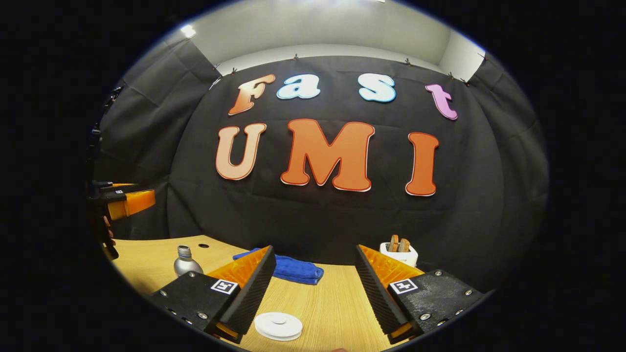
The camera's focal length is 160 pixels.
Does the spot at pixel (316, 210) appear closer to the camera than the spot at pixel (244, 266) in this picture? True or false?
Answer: false
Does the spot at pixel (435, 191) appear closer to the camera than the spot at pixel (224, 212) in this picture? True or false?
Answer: true
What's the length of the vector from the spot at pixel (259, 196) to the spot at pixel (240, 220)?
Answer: 18.1 centimetres
